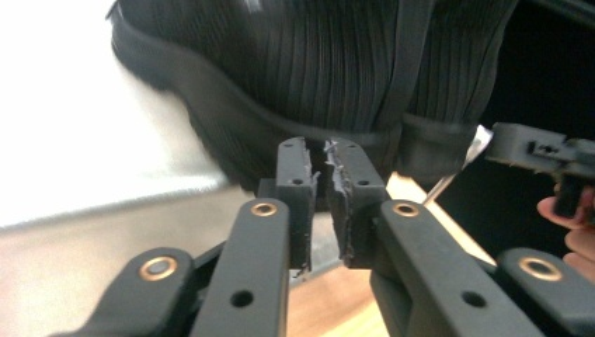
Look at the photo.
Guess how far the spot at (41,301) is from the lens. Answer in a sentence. The camera is 24.8 centimeters from the spot at (41,301).
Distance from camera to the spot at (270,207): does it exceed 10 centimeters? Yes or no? No
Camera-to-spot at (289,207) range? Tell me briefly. 8.6 centimeters, roughly.
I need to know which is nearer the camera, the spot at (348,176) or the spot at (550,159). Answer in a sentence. The spot at (348,176) is the nearer one.
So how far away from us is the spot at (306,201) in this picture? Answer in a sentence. The spot at (306,201) sits about 8.5 centimeters away.
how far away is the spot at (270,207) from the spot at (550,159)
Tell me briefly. Best guess: 22.2 centimeters.
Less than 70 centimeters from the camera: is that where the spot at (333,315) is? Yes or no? Yes
